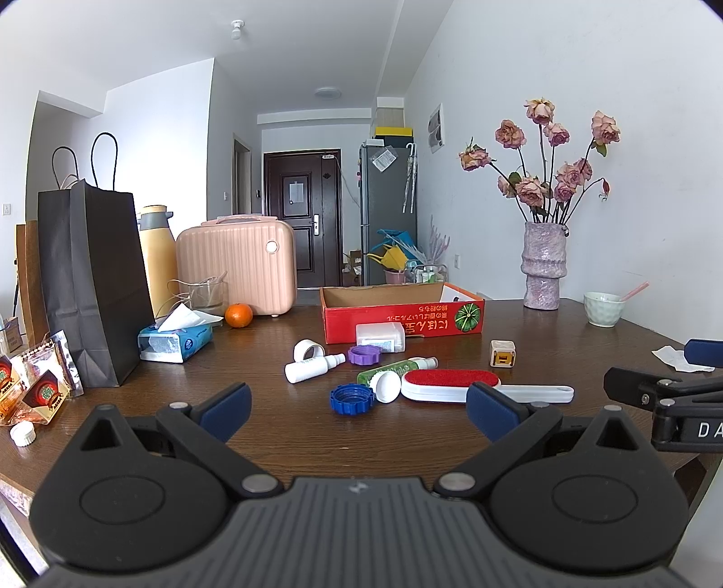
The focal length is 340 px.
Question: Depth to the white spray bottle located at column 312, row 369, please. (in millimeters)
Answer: 480 mm

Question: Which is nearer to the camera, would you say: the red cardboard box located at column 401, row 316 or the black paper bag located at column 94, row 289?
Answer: the black paper bag

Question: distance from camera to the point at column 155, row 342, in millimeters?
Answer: 521 mm

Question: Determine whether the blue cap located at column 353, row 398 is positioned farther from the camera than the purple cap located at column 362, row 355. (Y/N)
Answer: N

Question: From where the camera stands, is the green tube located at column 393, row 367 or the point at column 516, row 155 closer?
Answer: the green tube located at column 393, row 367

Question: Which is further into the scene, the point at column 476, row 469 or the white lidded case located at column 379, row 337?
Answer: the white lidded case located at column 379, row 337

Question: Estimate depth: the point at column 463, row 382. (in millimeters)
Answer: 402 mm

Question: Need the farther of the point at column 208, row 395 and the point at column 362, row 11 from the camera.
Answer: the point at column 362, row 11

